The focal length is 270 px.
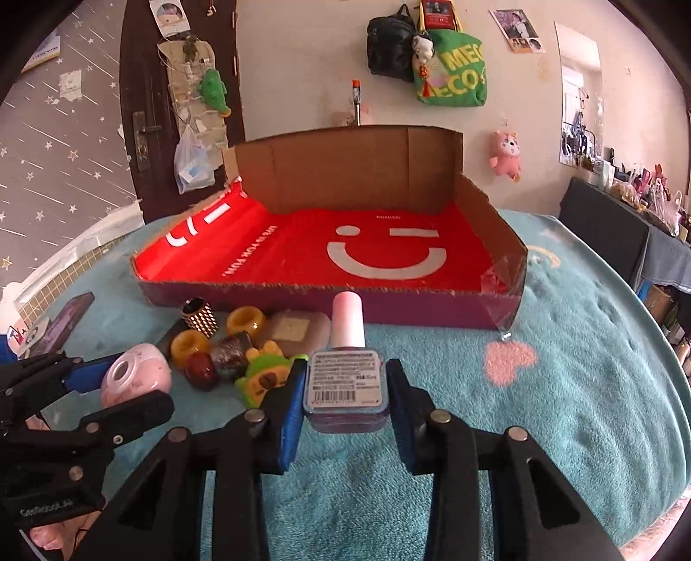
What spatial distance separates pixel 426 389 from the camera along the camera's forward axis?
0.511 feet

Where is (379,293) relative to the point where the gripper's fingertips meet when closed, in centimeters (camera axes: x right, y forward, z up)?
(2.1, 4.3, 4.1)

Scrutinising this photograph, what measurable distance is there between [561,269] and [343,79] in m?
1.310

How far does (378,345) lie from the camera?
0.619ft

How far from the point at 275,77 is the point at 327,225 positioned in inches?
52.47

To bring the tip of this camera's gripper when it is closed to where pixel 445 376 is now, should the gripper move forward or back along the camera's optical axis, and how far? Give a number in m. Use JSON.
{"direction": "forward", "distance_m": 0.031}

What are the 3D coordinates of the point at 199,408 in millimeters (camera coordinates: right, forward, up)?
(-99, 149, -74)

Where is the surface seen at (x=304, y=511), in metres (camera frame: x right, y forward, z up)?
(-0.021, 0.099, -0.105)

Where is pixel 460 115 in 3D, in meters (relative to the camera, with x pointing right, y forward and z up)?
(0.546, 0.950, 0.880)

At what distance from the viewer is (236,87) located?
1048 mm

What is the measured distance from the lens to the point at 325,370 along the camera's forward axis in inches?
4.27

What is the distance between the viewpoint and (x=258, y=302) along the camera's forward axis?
202mm

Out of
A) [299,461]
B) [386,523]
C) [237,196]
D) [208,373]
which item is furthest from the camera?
[237,196]

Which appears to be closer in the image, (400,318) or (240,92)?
(400,318)

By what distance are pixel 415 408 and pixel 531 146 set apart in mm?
1466

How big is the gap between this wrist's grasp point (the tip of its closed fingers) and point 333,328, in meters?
0.024

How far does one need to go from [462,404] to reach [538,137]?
1.446 metres

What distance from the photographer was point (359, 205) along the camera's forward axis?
40.2cm

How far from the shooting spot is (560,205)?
3.369ft

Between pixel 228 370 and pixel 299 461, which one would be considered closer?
pixel 299 461

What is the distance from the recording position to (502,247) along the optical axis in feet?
0.613

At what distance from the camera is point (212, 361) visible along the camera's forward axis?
160 millimetres

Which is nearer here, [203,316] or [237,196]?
[203,316]

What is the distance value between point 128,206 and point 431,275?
3.271 feet

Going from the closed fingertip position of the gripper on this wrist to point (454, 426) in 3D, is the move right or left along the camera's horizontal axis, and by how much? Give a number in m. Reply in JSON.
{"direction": "right", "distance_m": 0.033}

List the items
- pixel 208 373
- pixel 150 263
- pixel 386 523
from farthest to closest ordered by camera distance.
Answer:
pixel 150 263 > pixel 208 373 > pixel 386 523

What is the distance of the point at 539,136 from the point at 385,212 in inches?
48.27
